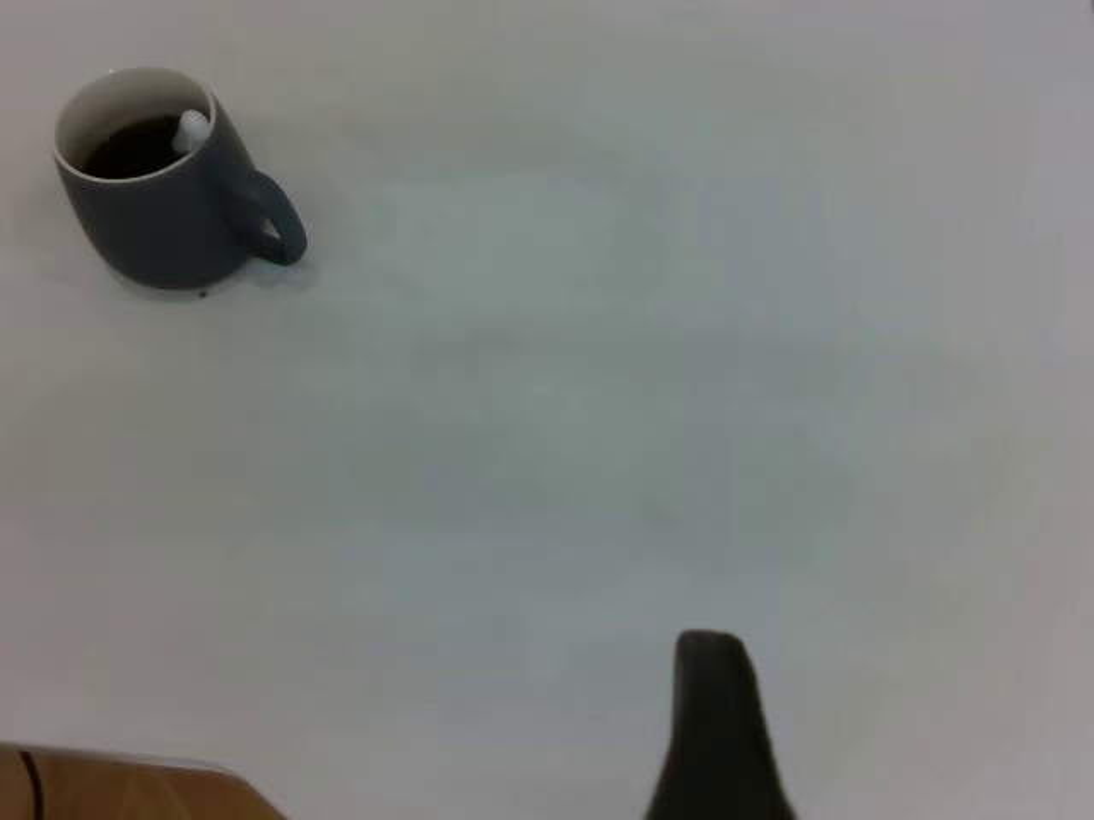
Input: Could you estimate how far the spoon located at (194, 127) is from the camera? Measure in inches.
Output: About 20.6 in
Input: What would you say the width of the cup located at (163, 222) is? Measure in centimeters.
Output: About 9.5 cm
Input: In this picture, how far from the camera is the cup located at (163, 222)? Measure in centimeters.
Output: About 52.3 cm
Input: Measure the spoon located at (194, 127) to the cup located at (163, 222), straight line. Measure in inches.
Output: About 2.0 in
